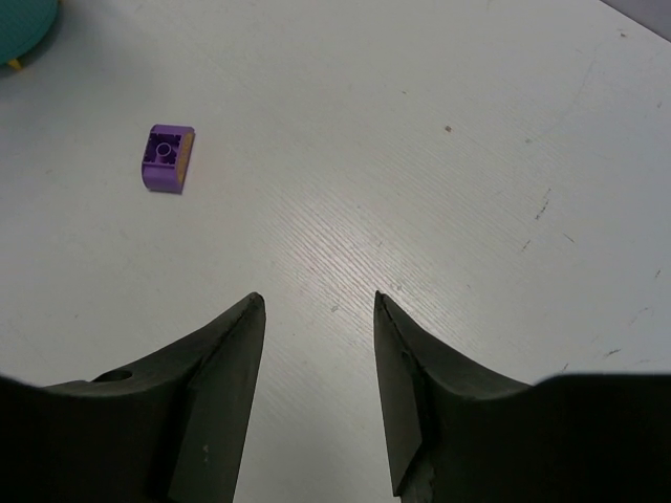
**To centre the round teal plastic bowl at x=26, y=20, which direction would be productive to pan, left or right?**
Left.

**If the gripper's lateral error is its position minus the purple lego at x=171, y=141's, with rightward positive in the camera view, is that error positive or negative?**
Positive.

